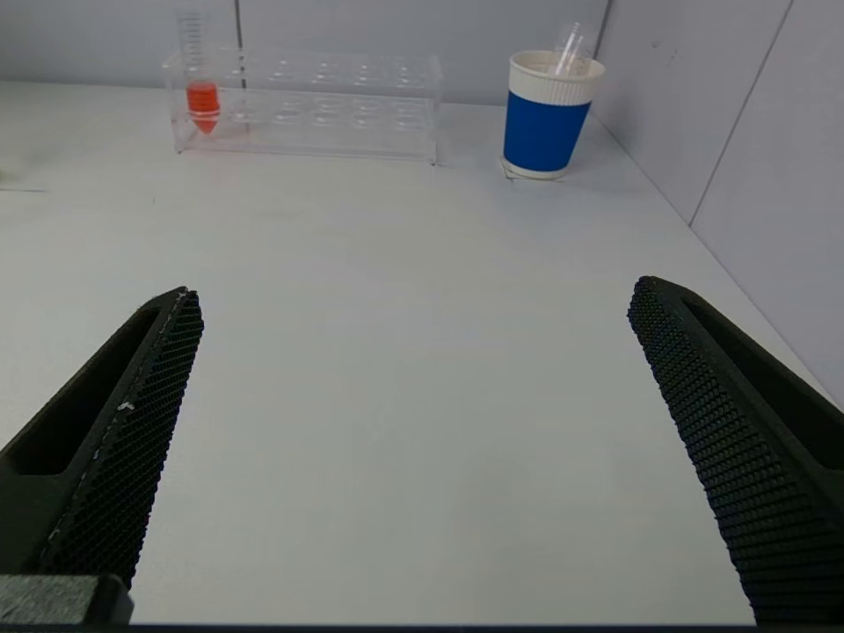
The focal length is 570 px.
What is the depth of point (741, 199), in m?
0.392
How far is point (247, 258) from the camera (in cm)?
38.5
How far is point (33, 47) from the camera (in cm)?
63.3
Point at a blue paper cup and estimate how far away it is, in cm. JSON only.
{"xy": [549, 99], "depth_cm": 45.4}
